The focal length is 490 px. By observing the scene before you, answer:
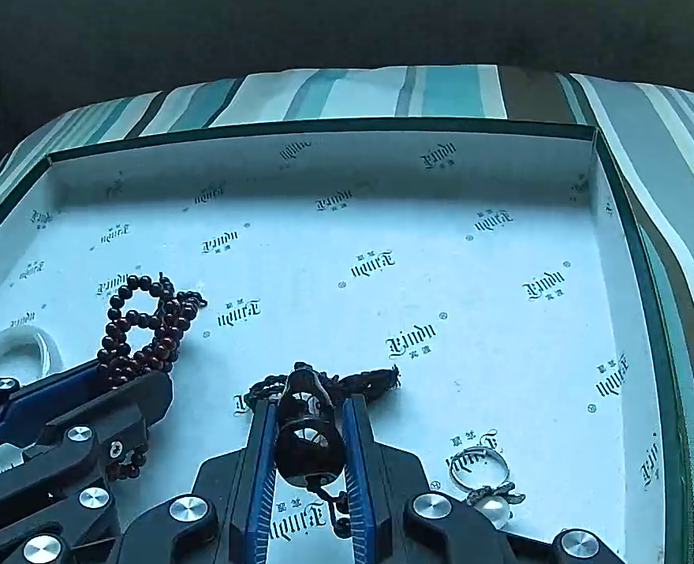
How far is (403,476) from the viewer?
0.291 ft

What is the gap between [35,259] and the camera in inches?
9.92

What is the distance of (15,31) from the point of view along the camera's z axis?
593 mm

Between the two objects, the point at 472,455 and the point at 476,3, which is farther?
the point at 476,3

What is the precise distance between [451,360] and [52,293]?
20.7 centimetres

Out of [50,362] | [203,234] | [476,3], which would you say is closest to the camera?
[50,362]

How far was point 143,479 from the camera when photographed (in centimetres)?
15.2

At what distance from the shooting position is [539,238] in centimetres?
20.1

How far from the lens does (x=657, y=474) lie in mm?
108

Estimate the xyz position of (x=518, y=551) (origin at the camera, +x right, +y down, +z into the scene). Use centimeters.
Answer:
(3.0, 4.6, 7.0)

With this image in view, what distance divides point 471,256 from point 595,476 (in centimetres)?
10.4

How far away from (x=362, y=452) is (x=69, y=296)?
198 mm

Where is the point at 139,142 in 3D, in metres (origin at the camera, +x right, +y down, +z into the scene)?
(-0.119, -0.083, 0.255)

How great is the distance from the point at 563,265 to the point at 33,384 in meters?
0.20

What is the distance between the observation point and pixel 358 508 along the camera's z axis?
0.08 metres

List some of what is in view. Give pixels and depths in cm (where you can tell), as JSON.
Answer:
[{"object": "dark carved pendant", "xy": [307, 438], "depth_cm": 10.9}, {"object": "pearl ring", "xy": [486, 489]}]

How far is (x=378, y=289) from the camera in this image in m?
0.20
